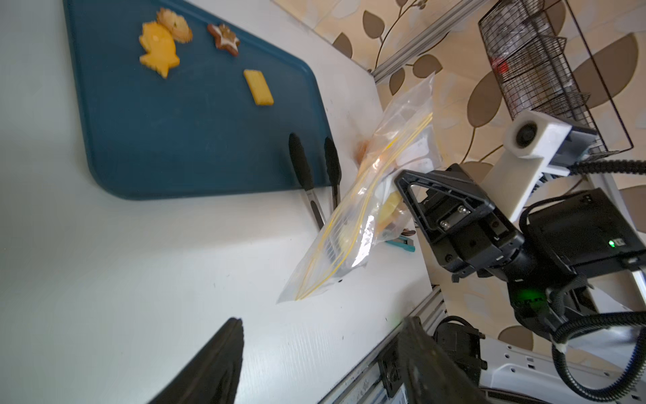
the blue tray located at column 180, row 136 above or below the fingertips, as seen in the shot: above
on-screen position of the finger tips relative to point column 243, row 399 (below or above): above
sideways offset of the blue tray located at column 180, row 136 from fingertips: 17.3 centimeters left
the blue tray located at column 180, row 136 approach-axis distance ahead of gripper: 21.7 centimeters
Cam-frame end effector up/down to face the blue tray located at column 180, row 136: up
